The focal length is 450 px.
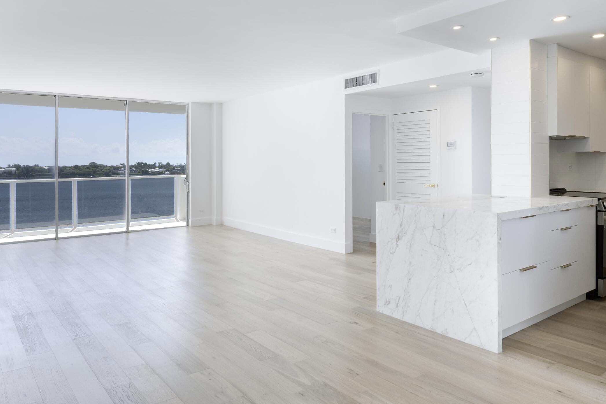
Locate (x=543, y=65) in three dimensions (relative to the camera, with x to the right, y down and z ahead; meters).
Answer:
(2.36, -1.35, 4.49)

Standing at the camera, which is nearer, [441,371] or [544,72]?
[441,371]

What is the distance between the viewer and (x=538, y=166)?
4.48 meters

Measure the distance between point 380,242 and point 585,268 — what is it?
1.92 metres

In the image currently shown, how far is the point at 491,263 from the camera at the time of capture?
3.25 meters

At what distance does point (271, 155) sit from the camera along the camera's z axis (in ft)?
26.5

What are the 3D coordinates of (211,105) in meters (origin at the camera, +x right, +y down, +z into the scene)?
(-1.99, -2.10, 9.49)

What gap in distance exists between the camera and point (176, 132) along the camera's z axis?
914 centimetres

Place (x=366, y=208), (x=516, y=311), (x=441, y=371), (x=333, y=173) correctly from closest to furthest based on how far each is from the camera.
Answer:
(x=441, y=371) < (x=516, y=311) < (x=333, y=173) < (x=366, y=208)

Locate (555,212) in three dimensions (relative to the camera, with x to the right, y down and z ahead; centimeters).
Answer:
(208, 8, 387)

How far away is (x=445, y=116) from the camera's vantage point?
258 inches

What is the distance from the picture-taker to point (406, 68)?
5658 mm

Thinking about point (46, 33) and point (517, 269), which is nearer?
point (517, 269)

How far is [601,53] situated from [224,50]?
408 cm

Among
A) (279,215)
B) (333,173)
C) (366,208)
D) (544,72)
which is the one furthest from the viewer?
(366,208)

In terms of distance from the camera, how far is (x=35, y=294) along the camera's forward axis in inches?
176

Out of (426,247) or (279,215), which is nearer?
(426,247)

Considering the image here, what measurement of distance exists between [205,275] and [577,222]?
382 centimetres

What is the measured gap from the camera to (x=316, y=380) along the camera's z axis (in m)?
2.78

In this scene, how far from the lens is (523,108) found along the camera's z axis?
4387mm

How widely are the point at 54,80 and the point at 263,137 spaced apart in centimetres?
358

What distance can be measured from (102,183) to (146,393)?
21.3 feet

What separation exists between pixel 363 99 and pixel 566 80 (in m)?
2.80
